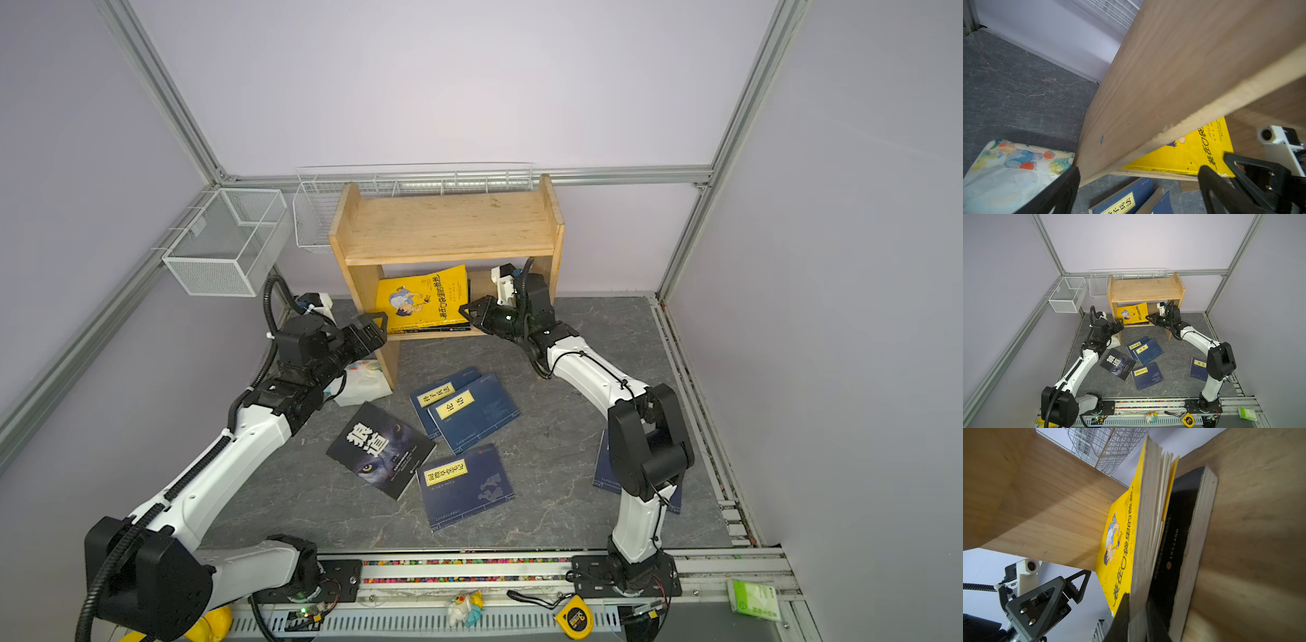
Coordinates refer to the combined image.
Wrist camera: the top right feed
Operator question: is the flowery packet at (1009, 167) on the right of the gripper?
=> No.
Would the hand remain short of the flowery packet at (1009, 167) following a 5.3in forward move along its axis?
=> No.
